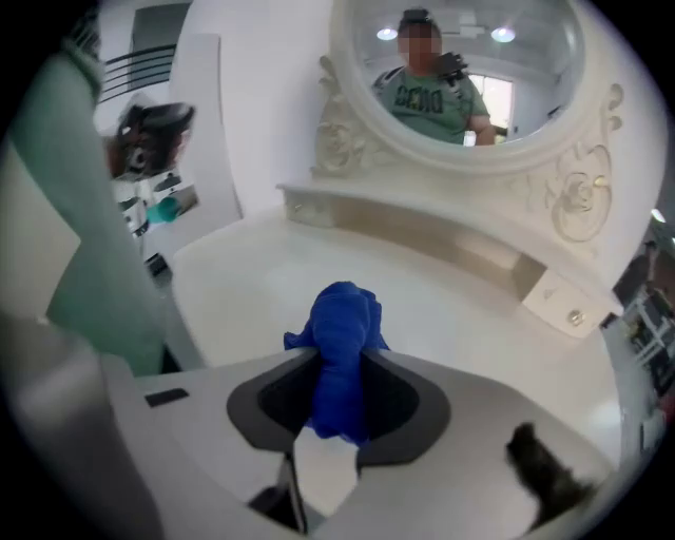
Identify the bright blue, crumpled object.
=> a cloth
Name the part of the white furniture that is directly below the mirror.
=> a raised shelf with small drawers
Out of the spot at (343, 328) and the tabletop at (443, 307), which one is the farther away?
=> The tabletop.
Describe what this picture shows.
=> A gripper holds a bunched blue cloth over a white vanity table with an ornate oval mirror, which reflects a person in a green shirt.
